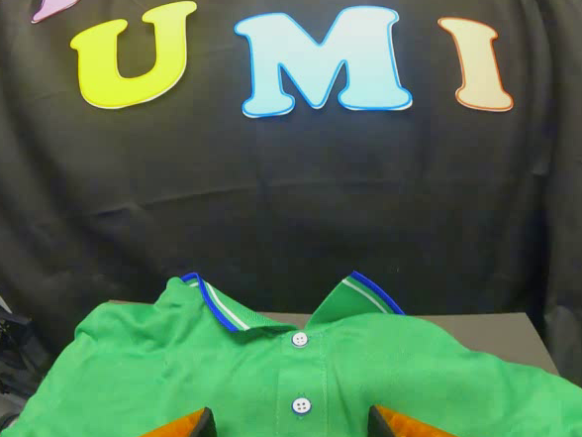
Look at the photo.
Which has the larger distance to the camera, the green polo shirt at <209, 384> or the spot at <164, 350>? The spot at <164, 350>
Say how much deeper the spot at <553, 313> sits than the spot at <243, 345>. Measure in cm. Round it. Approx. 40 centimetres
